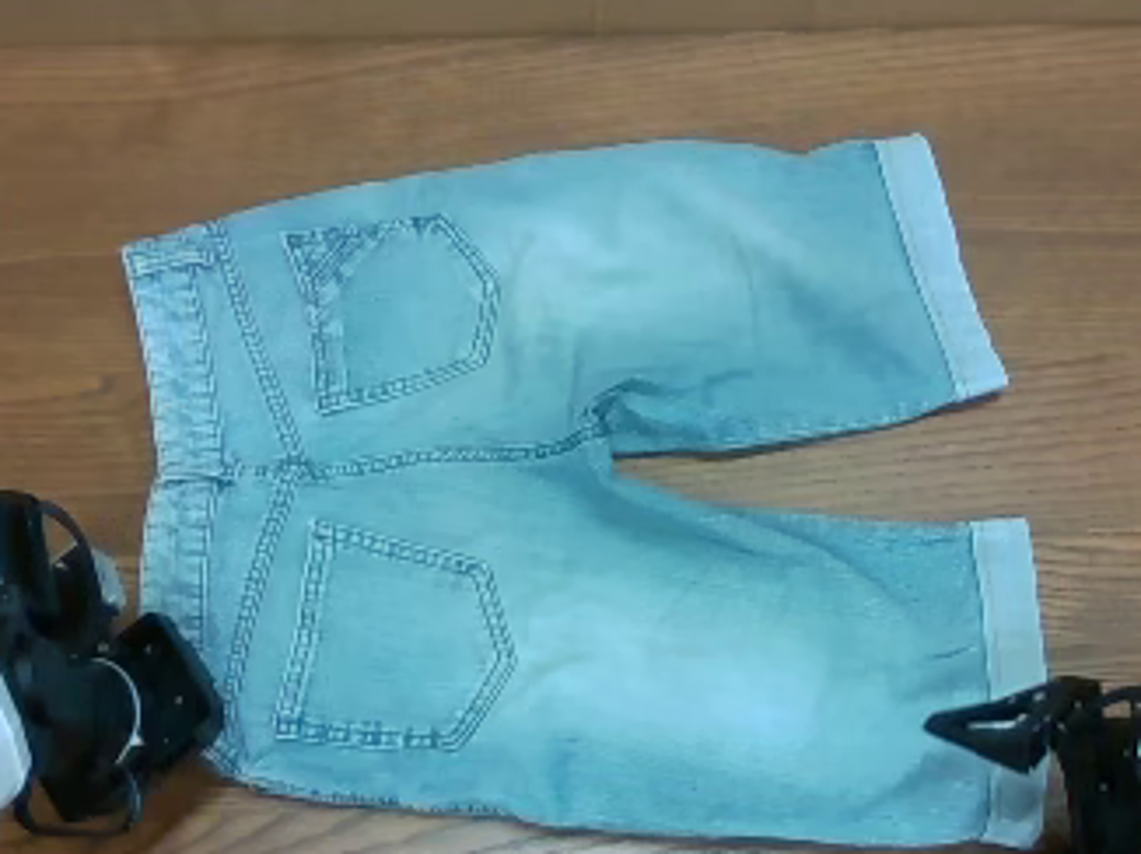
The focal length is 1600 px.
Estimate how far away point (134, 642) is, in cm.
81.4
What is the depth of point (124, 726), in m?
0.78
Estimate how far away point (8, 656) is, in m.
0.63
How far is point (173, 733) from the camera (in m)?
0.80
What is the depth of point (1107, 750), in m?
0.79
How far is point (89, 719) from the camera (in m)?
0.75
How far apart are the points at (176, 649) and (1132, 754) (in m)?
0.49
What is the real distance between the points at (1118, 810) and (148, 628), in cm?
49.4
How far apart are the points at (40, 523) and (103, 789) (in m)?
0.15
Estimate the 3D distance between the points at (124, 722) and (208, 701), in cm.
4.3
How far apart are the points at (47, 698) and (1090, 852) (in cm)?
49.4
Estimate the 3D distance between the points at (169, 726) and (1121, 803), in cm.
47.6
